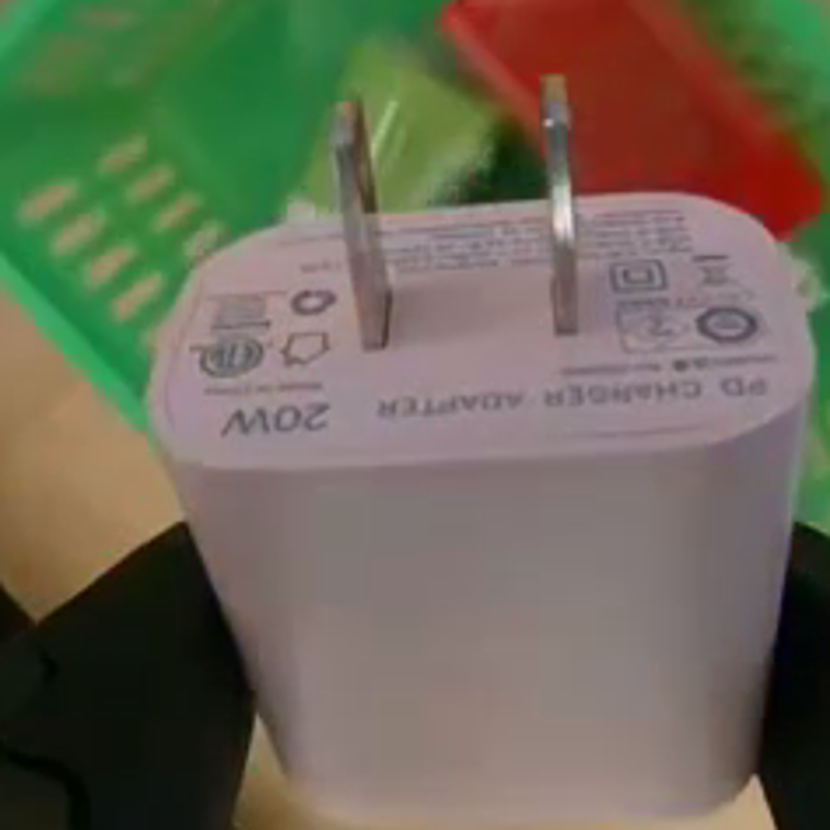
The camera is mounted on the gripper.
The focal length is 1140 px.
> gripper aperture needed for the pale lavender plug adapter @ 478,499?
around 4.0cm
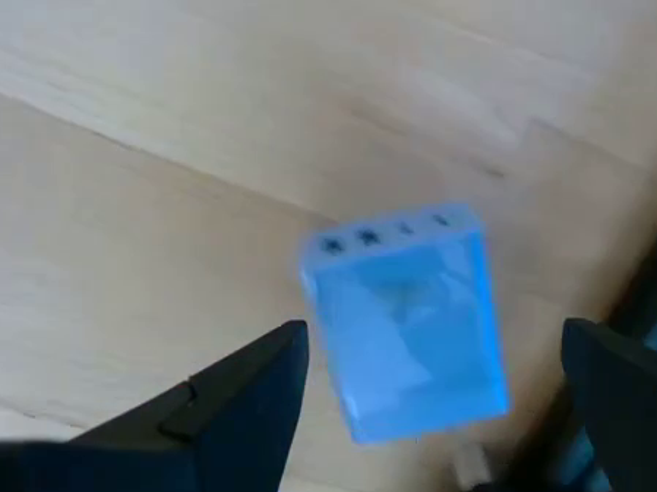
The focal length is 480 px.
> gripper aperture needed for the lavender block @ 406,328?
around 4.6cm
